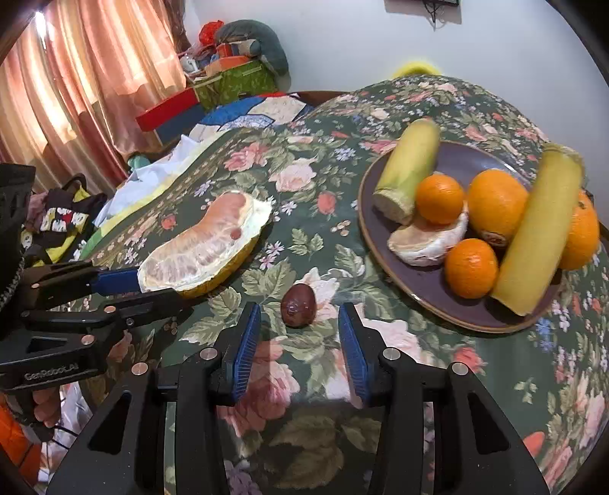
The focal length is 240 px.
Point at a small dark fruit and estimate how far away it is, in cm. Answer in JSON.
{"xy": [299, 306], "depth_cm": 12.8}
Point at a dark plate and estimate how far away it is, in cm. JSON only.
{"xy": [461, 162], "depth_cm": 17.9}
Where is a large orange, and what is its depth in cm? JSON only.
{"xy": [487, 205], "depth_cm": 11.6}
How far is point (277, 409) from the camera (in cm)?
10.1
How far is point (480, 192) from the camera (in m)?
0.12
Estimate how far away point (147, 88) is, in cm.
104.2
